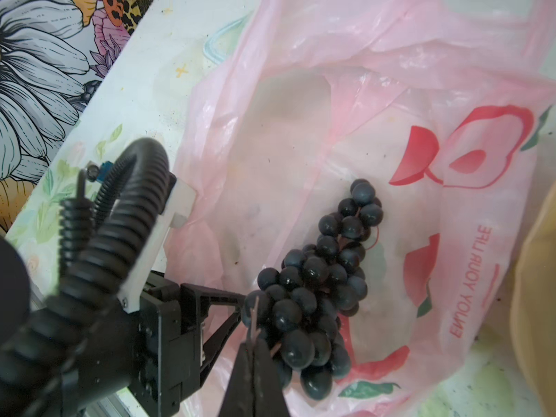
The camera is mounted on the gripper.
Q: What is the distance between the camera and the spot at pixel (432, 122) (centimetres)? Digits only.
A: 24.8
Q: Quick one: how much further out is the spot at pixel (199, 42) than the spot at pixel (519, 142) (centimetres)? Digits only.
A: 18.8
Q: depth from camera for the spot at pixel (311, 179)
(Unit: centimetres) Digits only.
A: 25.6
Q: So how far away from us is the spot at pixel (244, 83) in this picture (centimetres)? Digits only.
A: 17.1
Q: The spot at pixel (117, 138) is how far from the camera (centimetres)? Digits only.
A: 34.1
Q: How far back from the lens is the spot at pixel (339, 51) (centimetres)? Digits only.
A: 19.1
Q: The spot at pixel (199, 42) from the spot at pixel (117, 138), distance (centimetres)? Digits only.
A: 18.6
